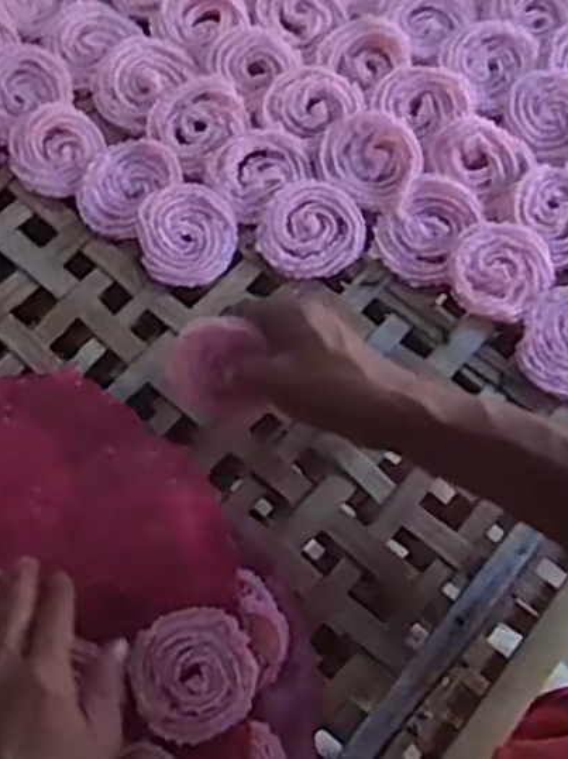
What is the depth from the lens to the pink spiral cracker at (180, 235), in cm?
61.3
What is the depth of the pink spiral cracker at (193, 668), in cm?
51.0
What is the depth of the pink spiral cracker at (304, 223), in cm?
61.3
